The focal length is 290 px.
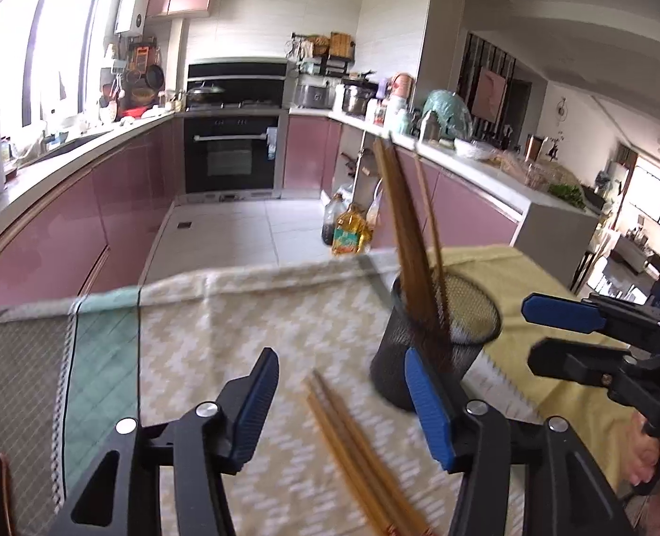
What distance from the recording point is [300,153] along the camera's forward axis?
223.7 cm

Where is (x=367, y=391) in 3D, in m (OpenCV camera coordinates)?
(0.032, 0.108, 0.235)

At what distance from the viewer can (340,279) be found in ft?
1.153

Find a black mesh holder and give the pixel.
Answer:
(394, 350)

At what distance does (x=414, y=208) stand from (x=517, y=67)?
4544mm

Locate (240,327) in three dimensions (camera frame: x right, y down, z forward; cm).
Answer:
(-8.9, 5.8, 27.4)

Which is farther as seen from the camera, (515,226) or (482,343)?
(515,226)

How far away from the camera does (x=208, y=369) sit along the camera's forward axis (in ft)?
0.746

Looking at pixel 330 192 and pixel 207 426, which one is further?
pixel 330 192

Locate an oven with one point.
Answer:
[231, 157]

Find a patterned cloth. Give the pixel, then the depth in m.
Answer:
(245, 313), 0.289 m

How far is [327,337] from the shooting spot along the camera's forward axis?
11.17 inches

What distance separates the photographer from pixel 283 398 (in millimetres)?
220

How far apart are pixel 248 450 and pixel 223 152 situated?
7.643 ft

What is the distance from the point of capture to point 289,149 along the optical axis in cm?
218.6

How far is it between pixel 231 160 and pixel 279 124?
470 mm

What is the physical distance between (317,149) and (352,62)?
1.046m

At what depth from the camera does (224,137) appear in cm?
195.4

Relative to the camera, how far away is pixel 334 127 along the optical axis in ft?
6.839

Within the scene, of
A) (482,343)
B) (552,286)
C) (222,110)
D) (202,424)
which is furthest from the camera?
(222,110)
